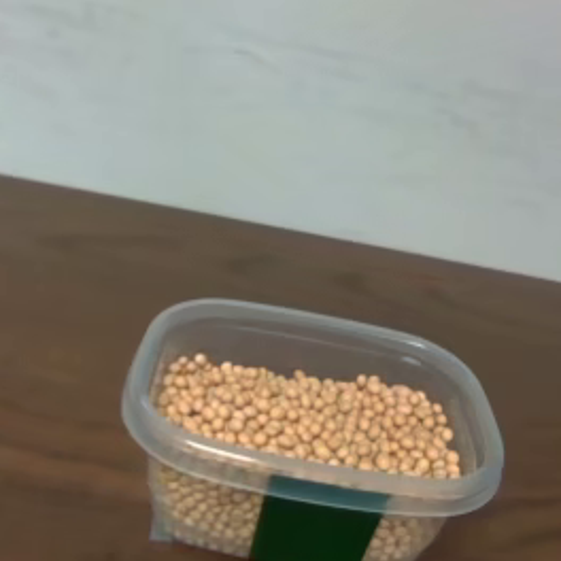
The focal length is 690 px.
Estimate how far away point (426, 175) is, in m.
0.608
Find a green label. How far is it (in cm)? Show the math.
Location: (311, 542)
Opposite edges: (262, 514), (369, 544)
Apparent size = sqrt((369 - 262)^2 + (544 - 514)^2) = 111 px
True size ≈ 4.5 cm
Distance = focal length * true size / apparent size = 690 * 4.5 / 111 = 28.0 cm
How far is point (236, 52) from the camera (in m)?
0.557
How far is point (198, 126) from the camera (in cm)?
58.6
